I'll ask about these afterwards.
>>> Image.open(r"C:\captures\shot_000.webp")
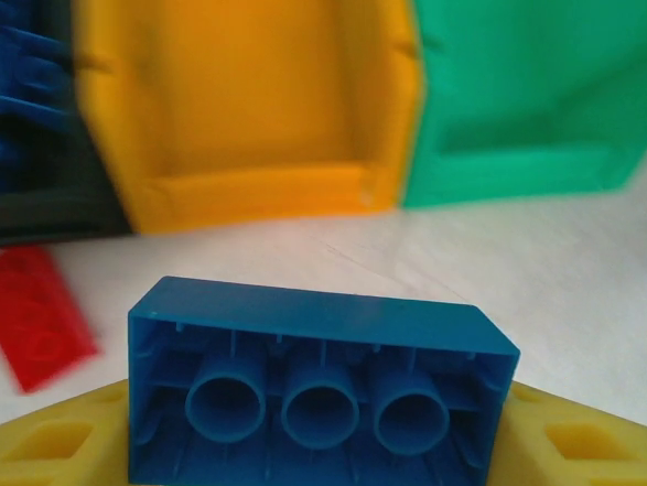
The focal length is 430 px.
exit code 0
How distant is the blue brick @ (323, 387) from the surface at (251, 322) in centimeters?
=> They're about 2.0 centimetres apart.
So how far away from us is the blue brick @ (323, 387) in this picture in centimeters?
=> That's 8.0 centimetres.
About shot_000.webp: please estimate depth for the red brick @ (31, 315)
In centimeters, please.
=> That's 19.2 centimetres.
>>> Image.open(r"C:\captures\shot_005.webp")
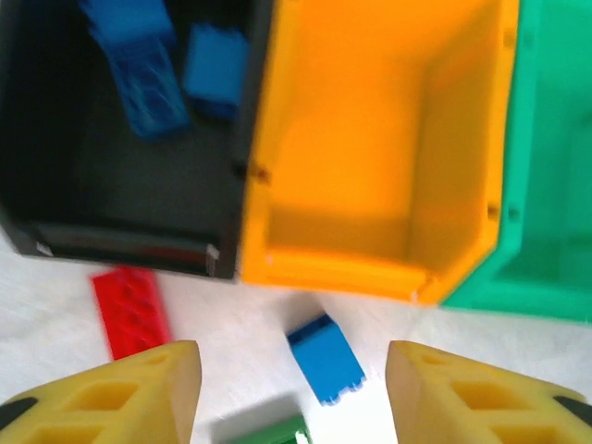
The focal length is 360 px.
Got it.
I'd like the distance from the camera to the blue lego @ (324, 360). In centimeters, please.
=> About 21.7 centimetres.
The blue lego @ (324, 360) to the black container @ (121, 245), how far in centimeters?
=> My estimate is 13.3 centimetres.
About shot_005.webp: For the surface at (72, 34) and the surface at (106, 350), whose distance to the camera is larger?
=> Probably the surface at (106, 350).
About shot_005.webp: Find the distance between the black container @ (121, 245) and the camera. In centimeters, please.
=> It's about 19.3 centimetres away.
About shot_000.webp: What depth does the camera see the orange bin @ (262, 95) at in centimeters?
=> Estimated at 23.6 centimetres.
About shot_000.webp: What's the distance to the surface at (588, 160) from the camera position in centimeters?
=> Somewhere near 21.1 centimetres.
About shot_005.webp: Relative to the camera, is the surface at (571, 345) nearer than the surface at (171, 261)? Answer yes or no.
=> no
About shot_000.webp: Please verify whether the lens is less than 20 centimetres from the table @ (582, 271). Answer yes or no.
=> no
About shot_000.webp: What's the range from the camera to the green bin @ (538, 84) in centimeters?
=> About 25.6 centimetres from the camera.
